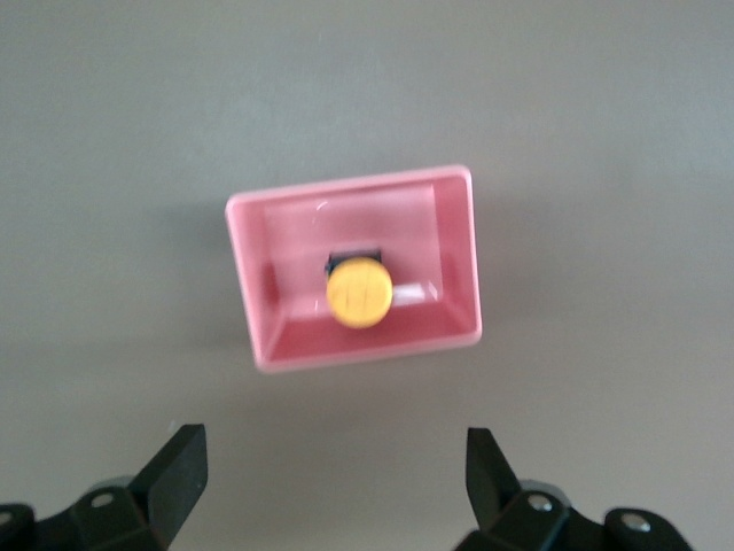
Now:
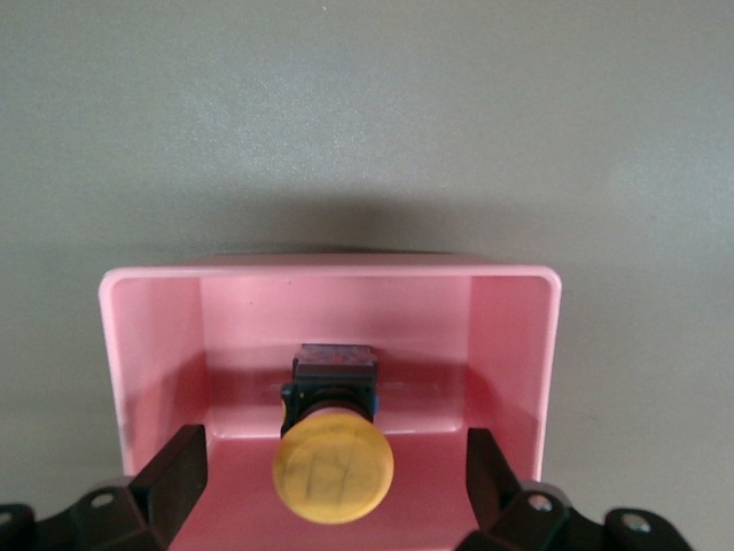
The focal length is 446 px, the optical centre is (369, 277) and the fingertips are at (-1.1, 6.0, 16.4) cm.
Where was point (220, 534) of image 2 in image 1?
[301, 354]
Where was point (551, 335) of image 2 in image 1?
[470, 211]
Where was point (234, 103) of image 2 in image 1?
[272, 104]
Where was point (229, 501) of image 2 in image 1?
[302, 342]
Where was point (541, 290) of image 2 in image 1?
[462, 183]
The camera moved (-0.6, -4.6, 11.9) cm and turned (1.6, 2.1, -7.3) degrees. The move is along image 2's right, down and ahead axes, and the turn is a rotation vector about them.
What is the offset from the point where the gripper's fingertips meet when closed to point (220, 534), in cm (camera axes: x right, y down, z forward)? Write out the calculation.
In image 1: (301, 354)
Lens distortion: small
Corrected for the turn = (301, 354) rotated by (-1.6, -2.1, 7.3) degrees = (274, 357)
Parallax in y = 357 - 534 = -177 px
Pixels from centre = 357 - 277 = 80 px
Depth = (focal length · move down - pixels from centre · move ahead) / parallax = (446 · (-4.6) - 80 · 11.9) / (-177) = (-2051.6 - 952) / (-177) = -3003.6 / (-177) = 17.0 cm
Right of the camera ≈ -5.7 cm
Down from the camera ≈ 10.0 cm
From the fingertips = (right, down, depth) - fingertips = (-5.7, 10.0, 17.0) - (-1.1, 6.0, 16.4) = (-4.6, 4.0, 0.6) cm
Would closing now pinch that exact spot? no
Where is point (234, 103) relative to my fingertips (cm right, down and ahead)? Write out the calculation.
In image 1: (272, 104)
Lens distortion: small
Corrected for the turn = (272, 104) rotated by (-1.6, -2.1, 7.3) degrees = (278, 105)
Parallax in x = 278 - 234 = 44 px
Pixels from centre = 278 - 369 = -91 px
Depth = (focal length · move right - pixels from centre · move ahead) / parallax = (446 · (-0.6) - (-91) · 11.9) / 44 = (-267.6 - (-1082.9)) / 44 = 815.3 / 44 = 18.5 cm
Right of the camera = (x - centre x) · depth / focal length = (234 - 369) · 18.5 / 446 = -5.6 cm
Down from the camera = (y - centre y) · depth / focal length = (103 - 277) · 18.5 / 446 = -7.2 cm
From the fingertips = (right, down, depth) - fingertips = (-5.6, -7.2, 18.5) - (-1.1, 6.0, 16.4) = (-4.5, -13.2, 2.1) cm
Would closing now pinch that exact spot? no
